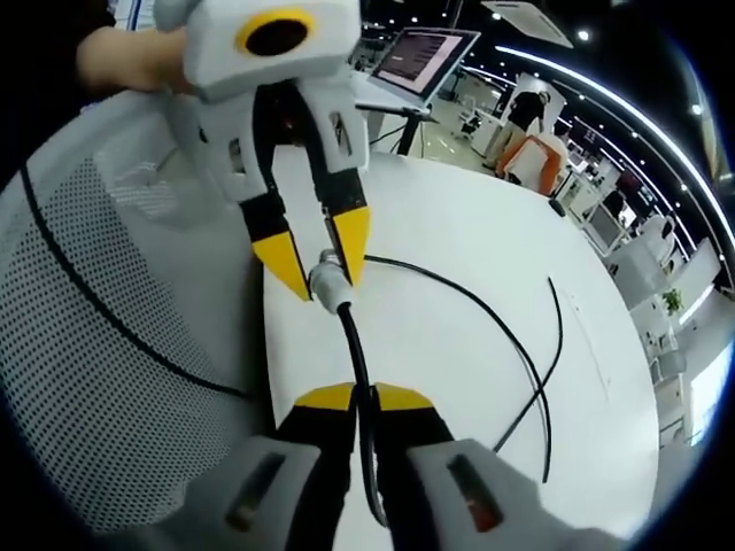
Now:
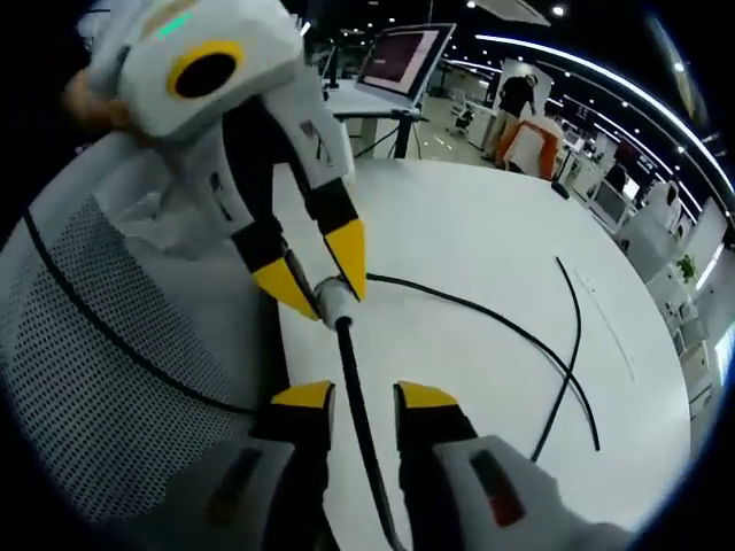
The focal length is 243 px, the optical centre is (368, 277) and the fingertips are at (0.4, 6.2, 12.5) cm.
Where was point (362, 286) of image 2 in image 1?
[358, 272]
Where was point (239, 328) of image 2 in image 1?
[223, 305]
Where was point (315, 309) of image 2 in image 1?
[308, 289]
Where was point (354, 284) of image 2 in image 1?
[350, 269]
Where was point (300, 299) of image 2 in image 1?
[297, 277]
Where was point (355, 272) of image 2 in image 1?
[354, 258]
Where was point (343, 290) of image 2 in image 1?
[338, 275]
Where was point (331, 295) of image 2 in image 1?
[331, 279]
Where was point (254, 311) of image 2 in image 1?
[240, 288]
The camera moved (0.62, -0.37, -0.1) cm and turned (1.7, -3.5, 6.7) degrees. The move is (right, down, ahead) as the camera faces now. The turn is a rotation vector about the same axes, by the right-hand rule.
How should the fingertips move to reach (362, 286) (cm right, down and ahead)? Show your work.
Match in image 1: (358, 272)
Lens distortion: small
Without the rotation = (358, 272) rotated by (-1.7, 3.5, -6.7) degrees = (373, 280)
Shift in x = 373 − 362 = 11 px
Pixels from centre = 373 − 368 = 5 px
Depth = (focal length × move right − pixels from centre × move ahead) ÷ shift = (243 × 0.62 − 5 × (-0.1)) ÷ 11 = (150.66 − (-0.5)) ÷ 11 = 151.16 ÷ 11 = 13.7 cm
Right of the camera = (x − centre x) × depth ÷ focal length = (362 − 368) × 13.7 ÷ 243 = -0.3 cm
Down from the camera = (y − centre y) × depth ÷ focal length = (286 − 277) × 13.7 ÷ 243 = 0.5 cm
Offset = (right, down, depth) − fingertips = (-0.3, 0.5, 13.7) − (0.4, 6.2, 12.5) = (-0.7, -5.7, 1.2) cm
Would the fingertips close on that exact spot? no
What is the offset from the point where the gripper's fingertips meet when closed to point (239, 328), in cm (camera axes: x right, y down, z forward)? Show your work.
Match in image 1: (223, 305)
Lens distortion: too large to triangulate
Estimated depth ≈ 21.9 cm
Right of the camera ≈ -13.1 cm
Down from the camera ≈ 5.2 cm
Offset = (right, down, depth) − fingertips = (-13.1, 5.2, 21.9) − (0.4, 6.2, 12.5) = (-13.5, -1.0, 9.4) cm
Would the fingertips close on that exact spot? no
